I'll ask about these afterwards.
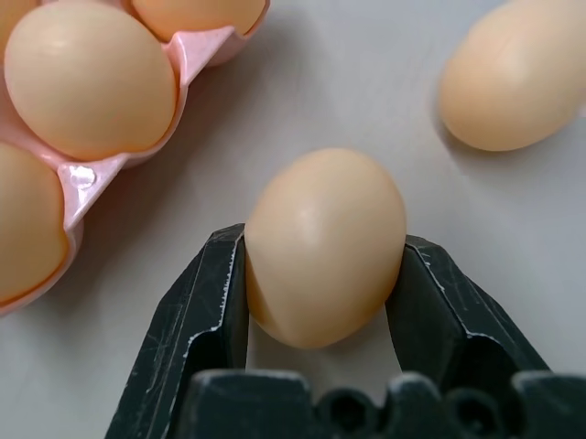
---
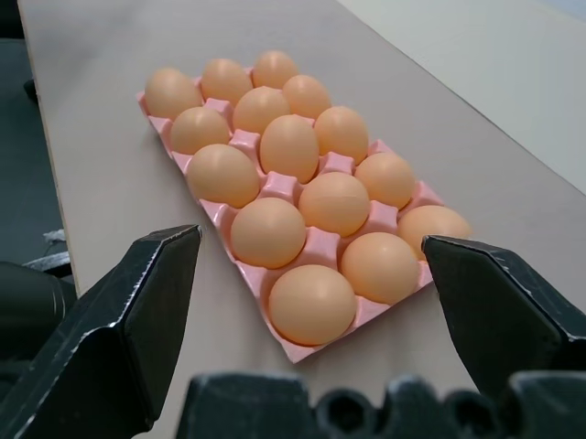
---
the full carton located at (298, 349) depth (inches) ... 6.5
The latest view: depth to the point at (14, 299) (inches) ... 14.7
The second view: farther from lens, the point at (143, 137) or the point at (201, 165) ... point at (143, 137)
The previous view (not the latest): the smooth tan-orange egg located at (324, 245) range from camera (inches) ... 2.9
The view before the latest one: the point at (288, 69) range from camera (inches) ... 4.9
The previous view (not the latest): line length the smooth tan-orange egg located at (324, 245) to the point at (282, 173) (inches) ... 0.9
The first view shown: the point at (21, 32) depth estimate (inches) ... 3.3
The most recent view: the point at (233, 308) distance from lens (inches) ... 8.1
